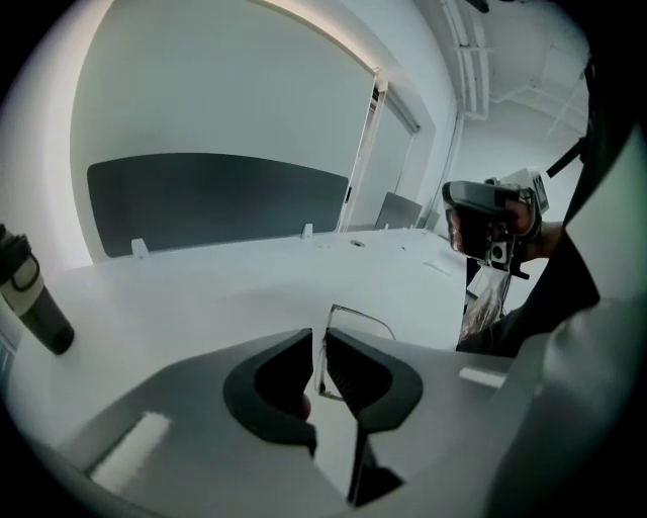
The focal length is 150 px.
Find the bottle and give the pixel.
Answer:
(29, 297)

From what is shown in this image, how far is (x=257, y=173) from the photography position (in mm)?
371

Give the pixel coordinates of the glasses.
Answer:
(356, 317)

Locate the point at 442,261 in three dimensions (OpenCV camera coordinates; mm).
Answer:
(714, 21, 771)

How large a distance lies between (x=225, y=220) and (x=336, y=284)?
356mm

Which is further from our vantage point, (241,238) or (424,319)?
(241,238)

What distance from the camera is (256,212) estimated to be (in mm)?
433

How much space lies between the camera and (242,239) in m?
0.451

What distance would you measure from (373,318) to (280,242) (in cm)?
37.6

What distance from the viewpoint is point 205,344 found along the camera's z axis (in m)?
0.179

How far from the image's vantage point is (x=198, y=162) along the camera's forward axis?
0.265 m

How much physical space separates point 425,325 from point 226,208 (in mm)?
595

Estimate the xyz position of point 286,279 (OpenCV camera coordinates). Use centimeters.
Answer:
(-8.5, 5.2, 35.8)

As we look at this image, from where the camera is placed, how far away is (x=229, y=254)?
0.385 meters

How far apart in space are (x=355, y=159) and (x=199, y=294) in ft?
3.286

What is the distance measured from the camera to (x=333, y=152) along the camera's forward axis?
2.344 feet

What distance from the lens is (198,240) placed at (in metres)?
0.362

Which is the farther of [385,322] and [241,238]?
[241,238]

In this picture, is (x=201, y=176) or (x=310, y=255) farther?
(x=310, y=255)
